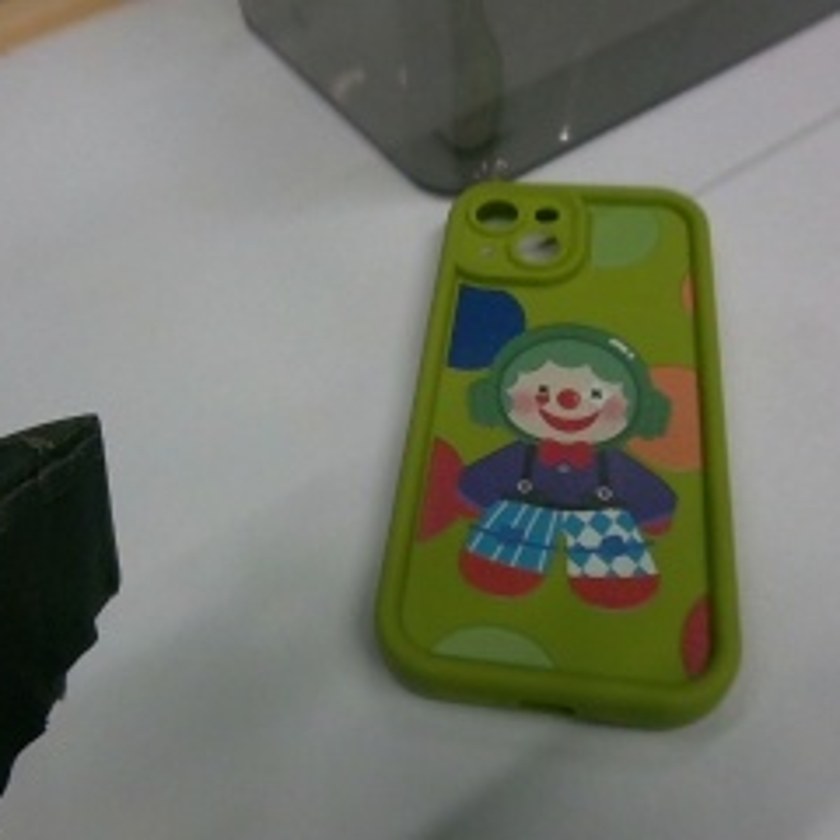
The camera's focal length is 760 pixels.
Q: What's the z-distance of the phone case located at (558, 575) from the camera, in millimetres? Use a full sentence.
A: The camera is separated from the phone case located at (558, 575) by 164 millimetres.
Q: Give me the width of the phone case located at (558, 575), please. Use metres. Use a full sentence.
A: The width of the phone case located at (558, 575) is 0.075 metres.
